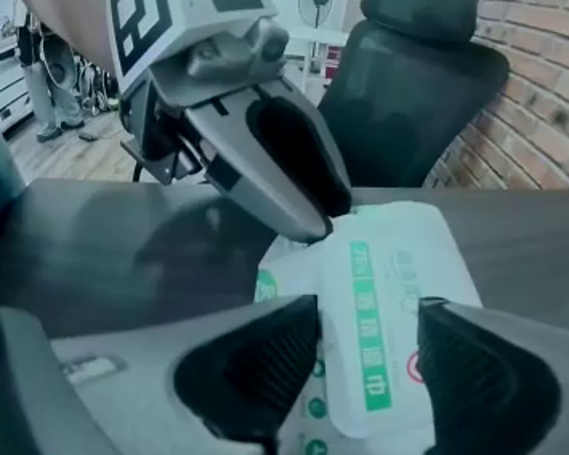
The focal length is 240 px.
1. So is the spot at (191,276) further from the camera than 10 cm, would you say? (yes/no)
yes
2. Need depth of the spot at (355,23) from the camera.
205.8 cm
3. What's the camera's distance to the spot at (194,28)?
8.6 cm
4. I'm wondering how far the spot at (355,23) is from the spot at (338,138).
250.8 cm
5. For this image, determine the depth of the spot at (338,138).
67.9 cm
